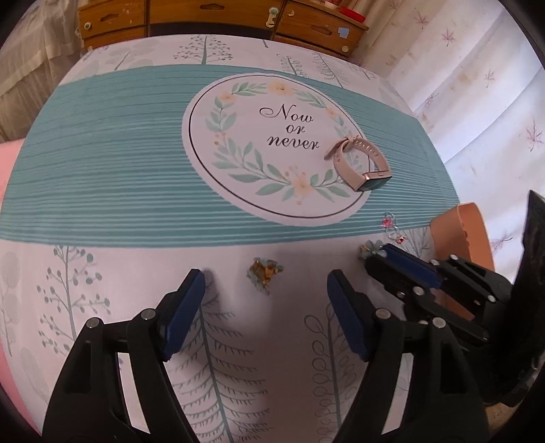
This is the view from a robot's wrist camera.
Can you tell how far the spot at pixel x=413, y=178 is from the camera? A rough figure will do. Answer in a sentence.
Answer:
Looking through the camera, the spot at pixel x=413, y=178 is about 23 cm away.
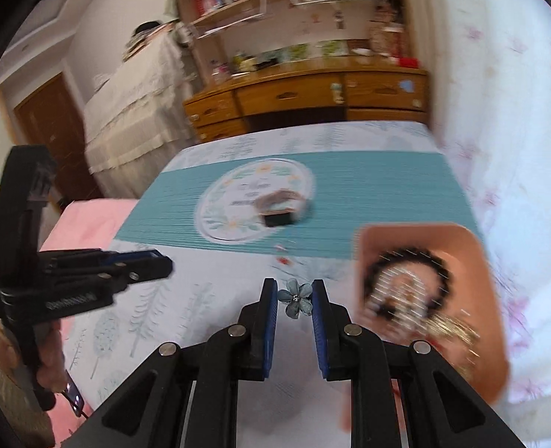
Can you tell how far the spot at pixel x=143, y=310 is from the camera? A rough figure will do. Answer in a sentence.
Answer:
Looking through the camera, the spot at pixel x=143, y=310 is about 27 cm away.
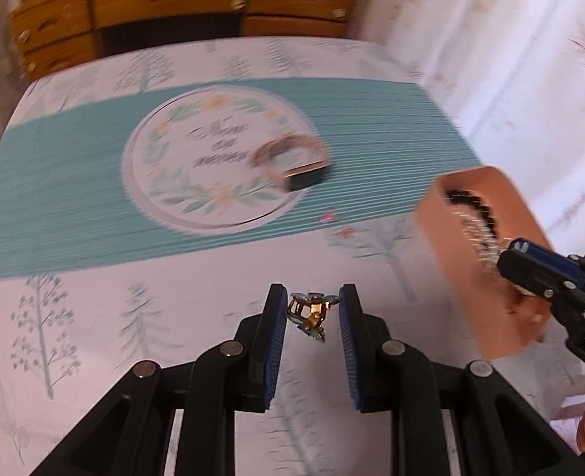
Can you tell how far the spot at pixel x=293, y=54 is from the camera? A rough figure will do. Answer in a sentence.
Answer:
Looking through the camera, the spot at pixel x=293, y=54 is about 39 cm away.
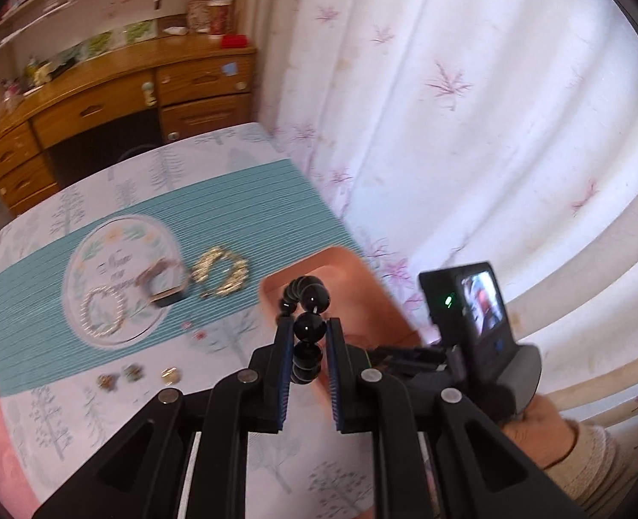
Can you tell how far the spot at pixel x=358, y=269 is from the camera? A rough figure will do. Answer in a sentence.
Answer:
Looking through the camera, the spot at pixel x=358, y=269 is about 35 cm away.
